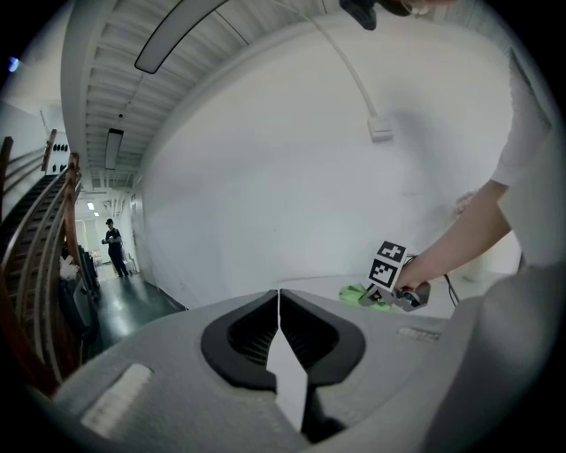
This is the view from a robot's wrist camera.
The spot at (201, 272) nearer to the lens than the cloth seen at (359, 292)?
no
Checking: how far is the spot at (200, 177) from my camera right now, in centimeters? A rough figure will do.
87 cm
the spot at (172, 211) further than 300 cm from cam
no
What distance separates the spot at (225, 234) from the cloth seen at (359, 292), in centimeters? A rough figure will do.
75 cm
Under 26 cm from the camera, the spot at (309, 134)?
no
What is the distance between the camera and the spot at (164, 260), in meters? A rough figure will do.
1.39 m
